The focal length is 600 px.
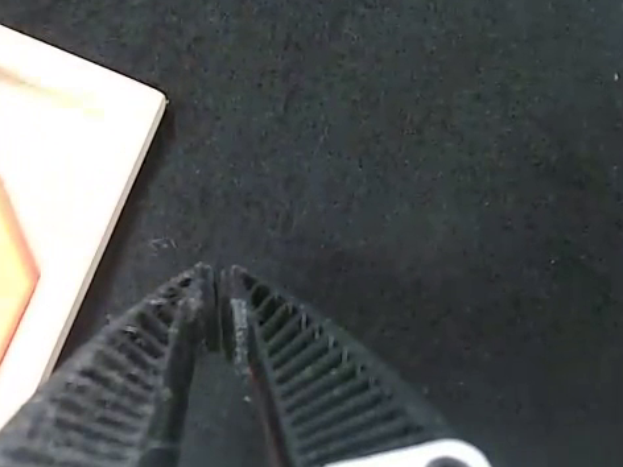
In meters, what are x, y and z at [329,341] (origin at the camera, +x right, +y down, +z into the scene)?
(0.003, 0.019, 0.108)

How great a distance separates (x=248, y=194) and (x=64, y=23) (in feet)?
0.224

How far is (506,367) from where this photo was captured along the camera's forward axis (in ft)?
0.552

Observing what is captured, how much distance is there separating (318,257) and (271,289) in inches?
1.60

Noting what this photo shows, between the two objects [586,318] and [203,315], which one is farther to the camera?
[586,318]

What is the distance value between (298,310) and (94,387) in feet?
0.132

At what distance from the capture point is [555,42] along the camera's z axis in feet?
0.604

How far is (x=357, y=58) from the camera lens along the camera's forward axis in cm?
17.1

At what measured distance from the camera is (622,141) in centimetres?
18.4

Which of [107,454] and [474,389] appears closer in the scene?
[107,454]

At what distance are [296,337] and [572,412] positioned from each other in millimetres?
98

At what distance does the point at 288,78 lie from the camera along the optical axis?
0.546 feet

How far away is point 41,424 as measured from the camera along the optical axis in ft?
0.282

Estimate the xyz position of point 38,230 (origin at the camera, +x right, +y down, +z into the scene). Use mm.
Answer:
(-68, -1, 146)

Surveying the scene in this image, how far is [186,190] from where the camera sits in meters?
0.157

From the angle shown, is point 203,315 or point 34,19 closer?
point 203,315

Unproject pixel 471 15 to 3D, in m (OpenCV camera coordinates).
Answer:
(0.047, -0.065, 0.180)

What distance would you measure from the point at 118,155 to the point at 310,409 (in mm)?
89

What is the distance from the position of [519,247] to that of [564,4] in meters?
0.077

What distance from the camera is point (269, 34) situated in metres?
0.167

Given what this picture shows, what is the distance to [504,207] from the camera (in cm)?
17.4

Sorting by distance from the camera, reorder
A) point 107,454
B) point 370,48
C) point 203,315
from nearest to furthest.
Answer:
point 107,454 < point 203,315 < point 370,48

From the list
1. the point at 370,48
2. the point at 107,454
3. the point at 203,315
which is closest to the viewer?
the point at 107,454
